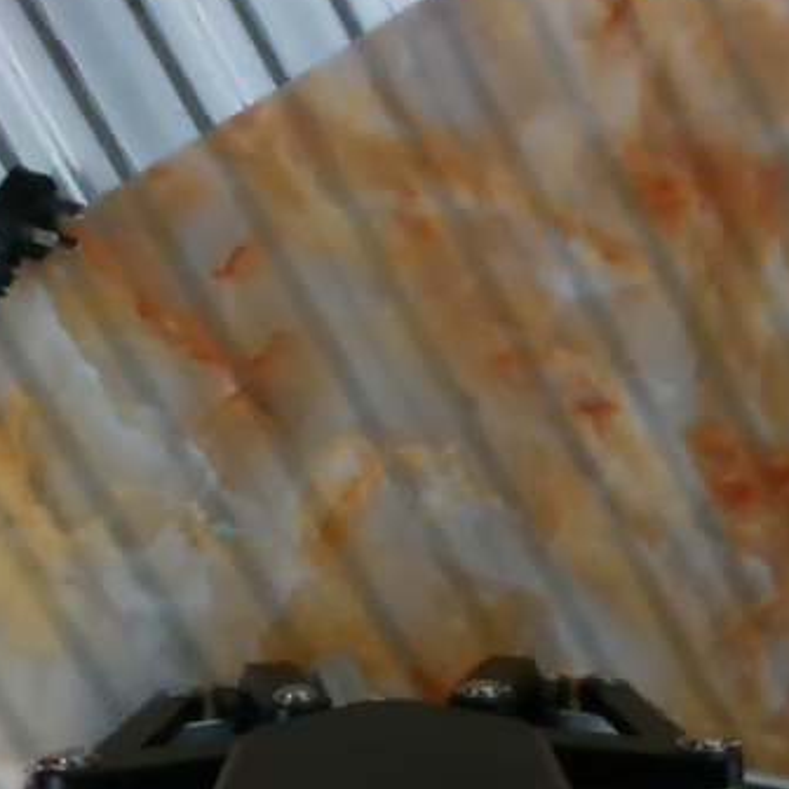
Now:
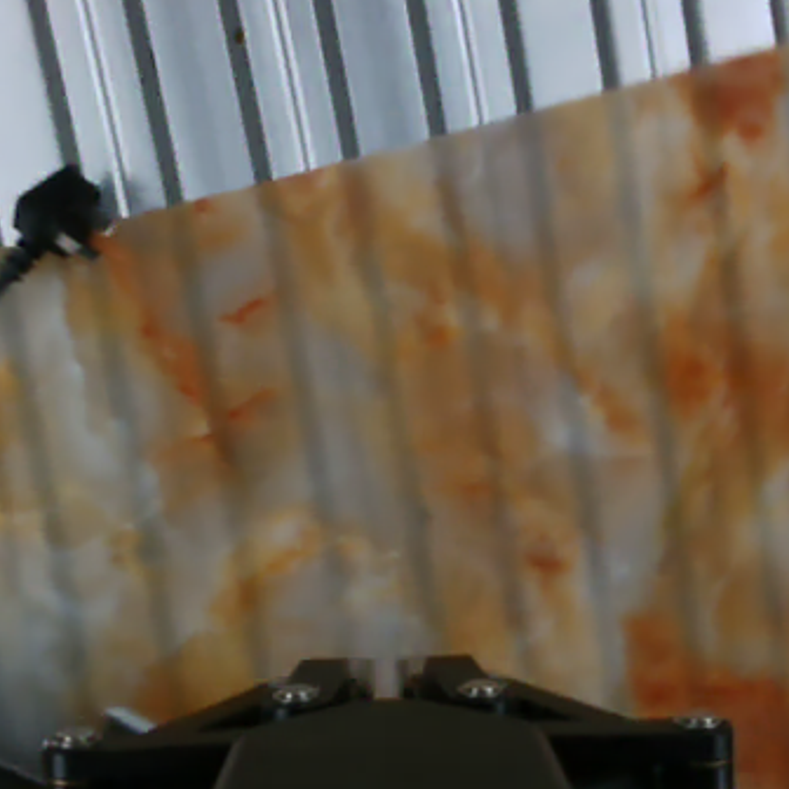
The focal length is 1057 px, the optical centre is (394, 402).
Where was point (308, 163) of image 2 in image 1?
[244, 100]
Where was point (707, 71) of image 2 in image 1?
out of view
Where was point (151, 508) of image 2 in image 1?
[209, 481]
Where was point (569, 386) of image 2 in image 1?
[557, 236]
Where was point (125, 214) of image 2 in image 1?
[85, 202]
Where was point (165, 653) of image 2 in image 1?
[273, 617]
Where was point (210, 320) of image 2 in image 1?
[203, 280]
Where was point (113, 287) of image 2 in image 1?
[96, 278]
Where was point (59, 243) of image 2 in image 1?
[35, 238]
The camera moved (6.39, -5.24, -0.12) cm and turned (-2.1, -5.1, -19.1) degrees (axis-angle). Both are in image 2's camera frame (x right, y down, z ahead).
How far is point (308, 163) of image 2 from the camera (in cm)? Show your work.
Same point in image 1: (244, 100)
Lens distortion: small
Without the rotation = (244, 100) rotated by (2.1, 5.1, 19.1) degrees = (450, 42)
Shift in x = 450 − 308 = 142 px
Pixels from centre = 450 − 394 = 56 px
Depth = (focal length × move right − pixels from centre × move ahead) / shift = (1057 × 6.39 − 56 × (-0.12)) / 142 = (6754.23 − (-6.72)) / 142 = 6760.95 / 142 = 47.6 cm
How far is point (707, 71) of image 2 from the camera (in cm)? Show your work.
Same point in image 1: out of view, so can't triangulate
Estimated depth ≈ 47.7 cm
